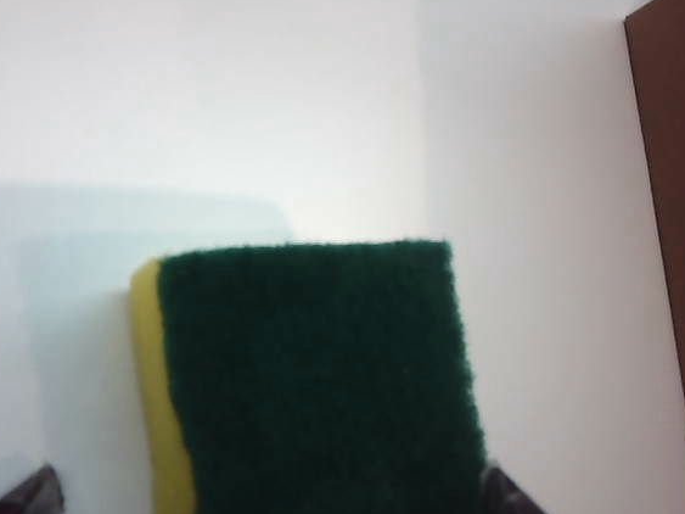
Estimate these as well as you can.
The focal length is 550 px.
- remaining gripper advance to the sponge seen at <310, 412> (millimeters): 12
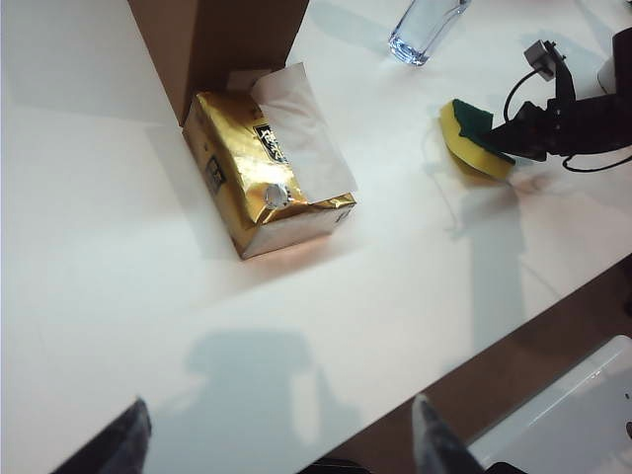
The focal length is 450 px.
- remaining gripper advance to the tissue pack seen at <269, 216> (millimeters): 244
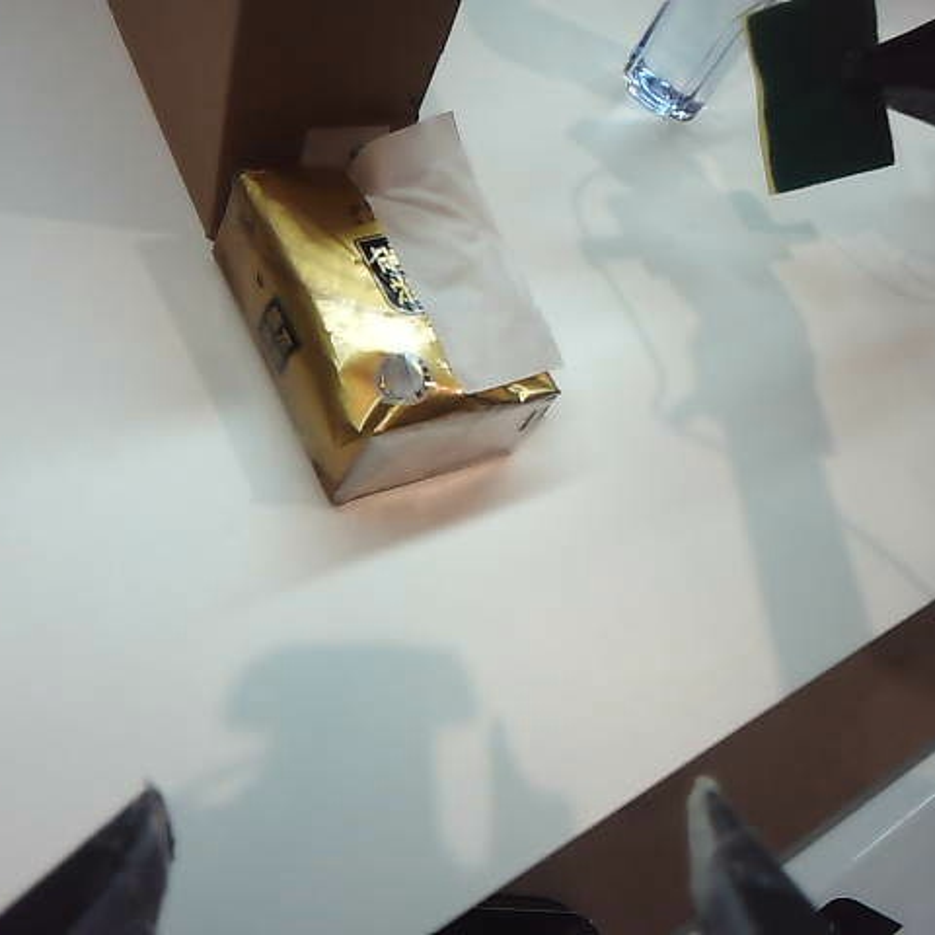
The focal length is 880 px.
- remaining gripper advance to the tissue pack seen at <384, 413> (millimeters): 245
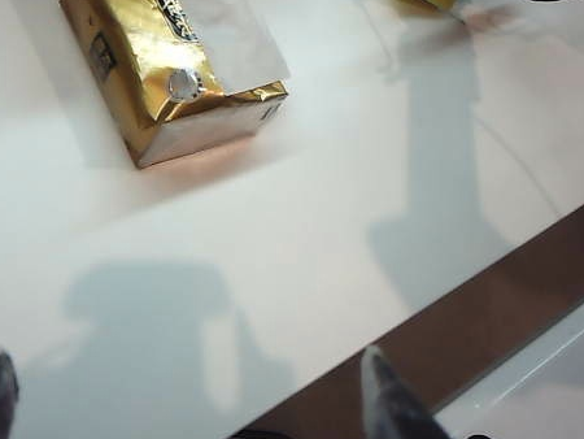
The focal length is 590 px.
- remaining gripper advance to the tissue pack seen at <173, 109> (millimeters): 246
